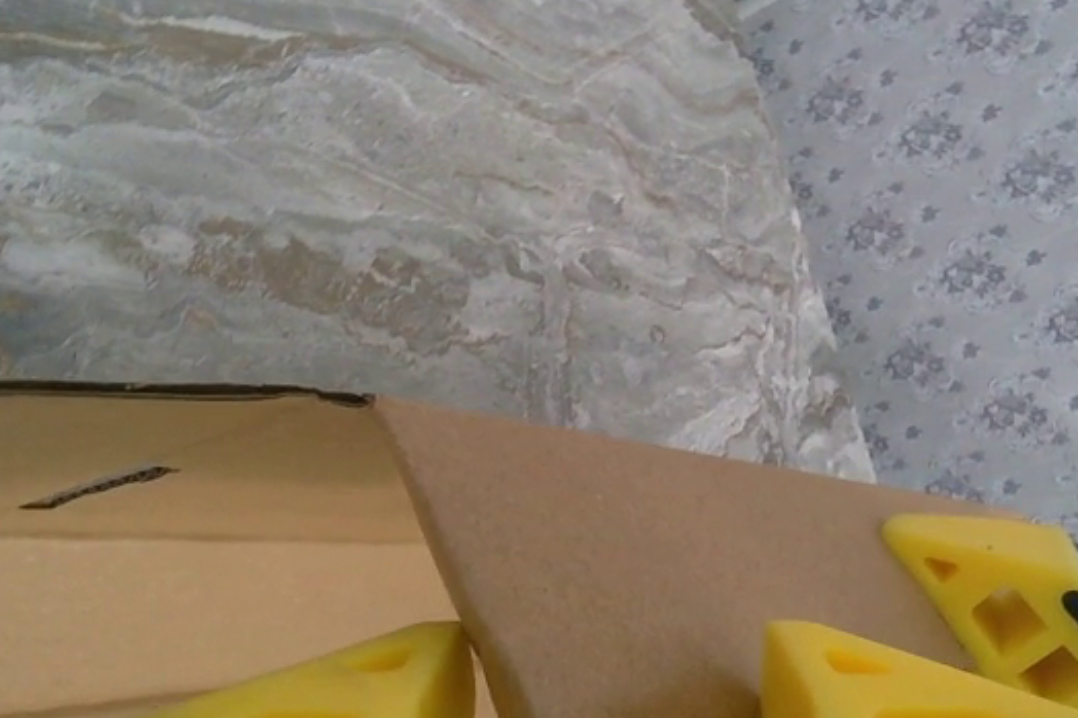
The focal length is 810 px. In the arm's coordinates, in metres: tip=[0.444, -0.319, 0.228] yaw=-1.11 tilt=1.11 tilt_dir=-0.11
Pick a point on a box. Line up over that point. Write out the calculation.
Box: at (616, 587)
Going straight down, the gripper lands at: (616, 665)
Offset right in the image ≈ -0.001 m
Offset up in the image ≈ 0.008 m
Image right, in the arm's axes = (cos(yaw), sin(yaw)) = (cos(-1.11), sin(-1.11)) = (0.445, -0.896)
Image up, in the arm's axes = (-sin(yaw), cos(yaw)) = (0.896, 0.445)
Move = offset right × image right + offset up × image up = -0.001 × (0.445, -0.896) + 0.008 × (0.896, 0.445) = (0.007, 0.004) m
Goal = tip + move = (0.444, -0.319) + (0.007, 0.004) = (0.451, -0.315) m
Distance to move = √(0.007² + 0.004²) = 0.008 m
Lined up already (within 0.02 m)? 0.008 < 0.02, so yes
